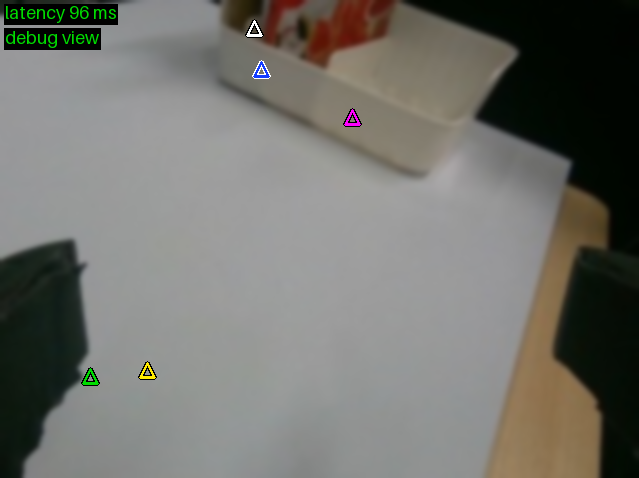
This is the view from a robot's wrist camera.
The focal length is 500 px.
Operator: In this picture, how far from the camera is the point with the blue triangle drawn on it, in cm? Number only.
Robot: 41.0
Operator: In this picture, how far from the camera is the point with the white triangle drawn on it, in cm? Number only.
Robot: 41.4
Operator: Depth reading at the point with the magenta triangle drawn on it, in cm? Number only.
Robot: 39.6
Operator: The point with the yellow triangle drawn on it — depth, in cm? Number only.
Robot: 19.8
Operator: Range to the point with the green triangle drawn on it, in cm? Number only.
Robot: 18.8
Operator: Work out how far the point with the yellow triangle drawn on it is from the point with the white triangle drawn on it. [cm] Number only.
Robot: 31.6
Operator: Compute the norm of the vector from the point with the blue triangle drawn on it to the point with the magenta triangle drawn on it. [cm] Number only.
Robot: 8.8
